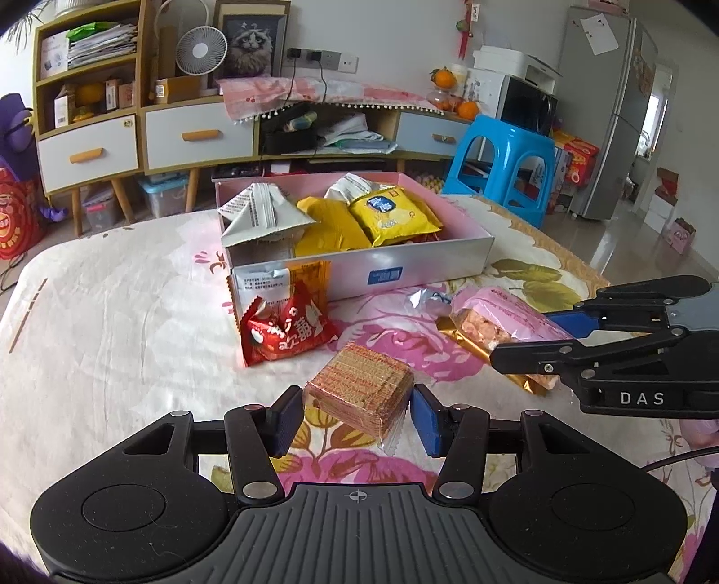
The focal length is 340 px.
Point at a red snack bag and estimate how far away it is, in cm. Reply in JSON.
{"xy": [270, 335], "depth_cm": 20.9}
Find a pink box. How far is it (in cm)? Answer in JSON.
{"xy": [358, 272], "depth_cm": 26.7}
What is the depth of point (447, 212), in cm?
37.2
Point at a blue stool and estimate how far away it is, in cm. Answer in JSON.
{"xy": [512, 143], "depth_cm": 98.4}
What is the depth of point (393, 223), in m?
0.301
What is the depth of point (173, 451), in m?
0.067
